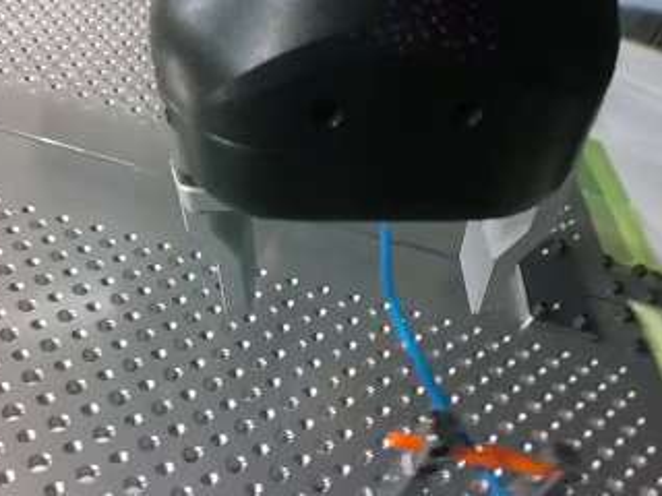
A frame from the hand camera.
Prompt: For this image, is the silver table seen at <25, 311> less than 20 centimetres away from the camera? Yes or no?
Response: No

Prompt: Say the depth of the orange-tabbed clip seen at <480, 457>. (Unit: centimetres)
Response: 12.6 centimetres

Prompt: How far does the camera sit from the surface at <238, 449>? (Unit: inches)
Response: 11.4 inches

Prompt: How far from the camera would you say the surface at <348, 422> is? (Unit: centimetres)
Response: 31.7 centimetres

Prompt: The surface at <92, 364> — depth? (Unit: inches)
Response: 11.8 inches

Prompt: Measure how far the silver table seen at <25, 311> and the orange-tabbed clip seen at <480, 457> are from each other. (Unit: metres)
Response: 0.267 metres

